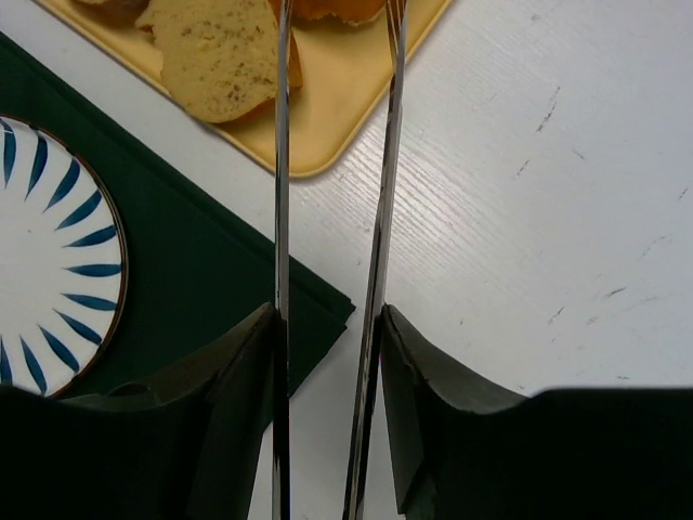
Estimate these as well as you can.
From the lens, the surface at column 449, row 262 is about 29.1 cm away.
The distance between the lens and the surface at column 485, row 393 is 7.3 cm.
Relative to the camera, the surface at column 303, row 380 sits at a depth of 28.0 cm.
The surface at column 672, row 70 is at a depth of 27.9 cm.
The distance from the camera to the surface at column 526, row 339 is 29.1 cm.
